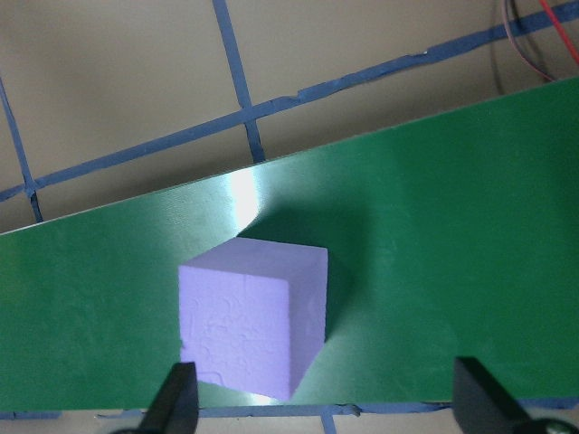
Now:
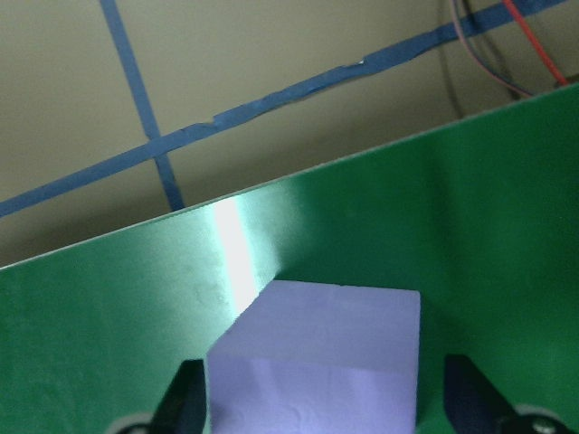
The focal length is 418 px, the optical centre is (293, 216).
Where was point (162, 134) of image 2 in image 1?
[253, 104]
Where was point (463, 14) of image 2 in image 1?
[512, 18]
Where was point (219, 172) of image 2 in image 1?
[298, 137]
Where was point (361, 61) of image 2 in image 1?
[425, 51]
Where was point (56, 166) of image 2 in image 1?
[160, 127]
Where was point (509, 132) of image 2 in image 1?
[541, 107]
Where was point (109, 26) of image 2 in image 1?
[217, 14]
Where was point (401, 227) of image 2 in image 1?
[453, 175]
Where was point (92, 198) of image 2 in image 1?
[189, 154]
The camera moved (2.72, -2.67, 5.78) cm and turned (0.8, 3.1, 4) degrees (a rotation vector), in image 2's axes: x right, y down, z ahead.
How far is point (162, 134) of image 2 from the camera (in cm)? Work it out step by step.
Same point in image 1: (253, 104)
Lens distortion: small
Corrected for the turn = (253, 104) rotated by (-0.8, -3.1, -4) degrees = (223, 113)
Disparity in x = 223 - 162 = 61 px
Pixels from centre = 223 - 293 = -70 px
Depth = (focal length * move right - pixels from centre * move ahead) / disparity = (418 * 2.72 - (-70) * 5.78) / 61 = (1136.96 - (-404.6)) / 61 = 1541.56 / 61 = 25.3 cm
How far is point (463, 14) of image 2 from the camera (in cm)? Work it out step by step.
Same point in image 1: (512, 18)
Lens distortion: small
Corrected for the turn = (512, 18) rotated by (-0.8, -3.1, -4) degrees = (469, 16)
Disparity in x = 469 - 463 = 6 px, too small to triangulate
Depth: about 19.6 cm
